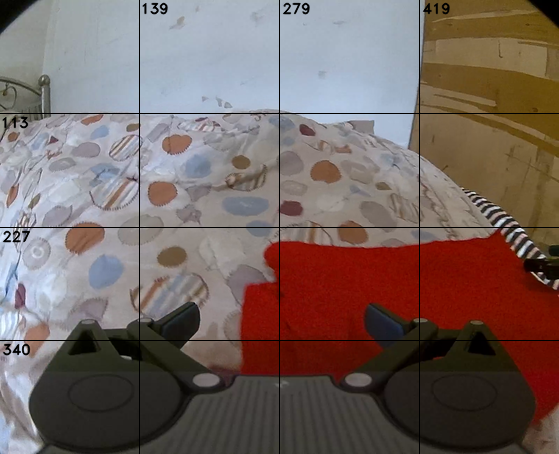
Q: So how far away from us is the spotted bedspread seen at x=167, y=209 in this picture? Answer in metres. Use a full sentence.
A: The range from the camera to the spotted bedspread seen at x=167, y=209 is 0.362 m.
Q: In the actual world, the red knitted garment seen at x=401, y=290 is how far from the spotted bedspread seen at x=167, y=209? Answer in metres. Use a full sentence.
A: distance from the red knitted garment seen at x=401, y=290 to the spotted bedspread seen at x=167, y=209 is roughly 0.333 m
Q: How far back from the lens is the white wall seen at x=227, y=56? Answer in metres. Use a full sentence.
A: Along the camera's viewing axis, the white wall seen at x=227, y=56 is 1.049 m out.
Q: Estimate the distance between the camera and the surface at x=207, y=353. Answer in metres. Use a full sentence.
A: The camera depth at the surface at x=207, y=353 is 0.192 m.
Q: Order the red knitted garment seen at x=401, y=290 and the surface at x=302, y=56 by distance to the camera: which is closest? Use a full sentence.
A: Depth-wise, of the red knitted garment seen at x=401, y=290 and the surface at x=302, y=56, the nearer is the red knitted garment seen at x=401, y=290.
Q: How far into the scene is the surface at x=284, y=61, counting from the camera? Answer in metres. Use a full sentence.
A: Seen from the camera, the surface at x=284, y=61 lies at a depth of 1.101 m.
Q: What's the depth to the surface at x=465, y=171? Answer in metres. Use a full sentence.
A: The surface at x=465, y=171 is at a depth of 0.952 m.
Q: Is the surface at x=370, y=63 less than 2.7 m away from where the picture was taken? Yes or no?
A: yes
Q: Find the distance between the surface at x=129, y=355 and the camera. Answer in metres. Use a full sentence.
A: The range from the camera to the surface at x=129, y=355 is 0.080 m.
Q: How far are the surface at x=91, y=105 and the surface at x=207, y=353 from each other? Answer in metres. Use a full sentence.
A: The surface at x=207, y=353 lies at a distance from the surface at x=91, y=105 of about 1.597 m.
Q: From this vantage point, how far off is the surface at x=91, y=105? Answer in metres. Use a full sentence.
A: Seen from the camera, the surface at x=91, y=105 lies at a depth of 1.027 m.
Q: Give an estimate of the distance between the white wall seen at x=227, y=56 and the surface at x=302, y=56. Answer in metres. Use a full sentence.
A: The distance separating the white wall seen at x=227, y=56 and the surface at x=302, y=56 is roughly 0.382 m.
